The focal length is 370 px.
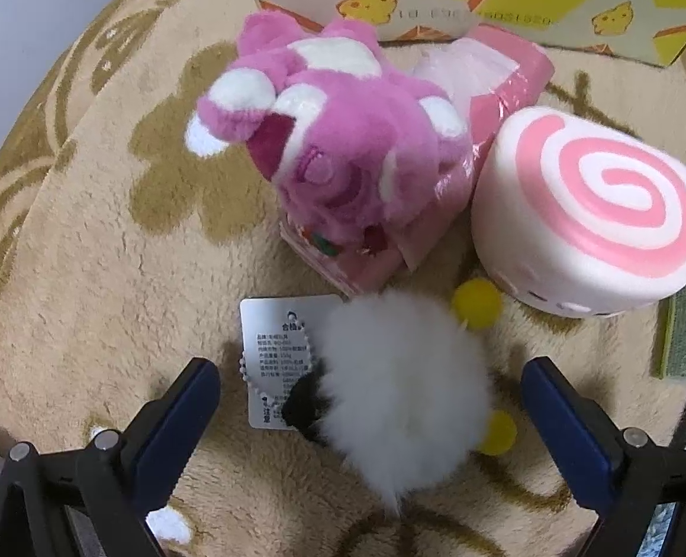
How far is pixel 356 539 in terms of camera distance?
11.6cm

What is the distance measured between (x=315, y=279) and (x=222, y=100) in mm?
74

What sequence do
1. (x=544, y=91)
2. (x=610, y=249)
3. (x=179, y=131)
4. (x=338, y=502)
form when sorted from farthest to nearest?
(x=179, y=131), (x=544, y=91), (x=338, y=502), (x=610, y=249)

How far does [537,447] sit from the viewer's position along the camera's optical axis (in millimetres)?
113

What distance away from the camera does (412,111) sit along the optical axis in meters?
0.085

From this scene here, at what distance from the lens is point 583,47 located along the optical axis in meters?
0.135

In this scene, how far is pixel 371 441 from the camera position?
3.41 inches

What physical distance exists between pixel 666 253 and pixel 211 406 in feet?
0.474

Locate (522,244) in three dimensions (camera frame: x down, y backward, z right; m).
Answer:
(-0.009, -0.089, 0.048)

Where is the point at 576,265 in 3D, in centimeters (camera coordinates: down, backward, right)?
(-0.2, -7.9, 5.9)

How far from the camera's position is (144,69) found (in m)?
0.181

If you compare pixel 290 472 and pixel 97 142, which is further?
pixel 97 142

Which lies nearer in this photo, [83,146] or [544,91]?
[544,91]

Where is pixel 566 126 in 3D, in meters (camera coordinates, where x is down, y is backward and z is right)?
(-0.044, -0.085, 0.065)

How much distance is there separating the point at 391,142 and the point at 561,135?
0.052 metres

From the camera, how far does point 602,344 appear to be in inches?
4.58

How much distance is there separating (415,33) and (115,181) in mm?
171

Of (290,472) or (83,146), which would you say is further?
(83,146)

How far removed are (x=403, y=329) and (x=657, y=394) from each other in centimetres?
12.5

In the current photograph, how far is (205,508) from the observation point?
12.7 cm

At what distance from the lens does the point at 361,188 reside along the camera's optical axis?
85 mm

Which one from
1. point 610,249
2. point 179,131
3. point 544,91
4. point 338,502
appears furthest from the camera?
point 179,131

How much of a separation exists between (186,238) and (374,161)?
10.2cm
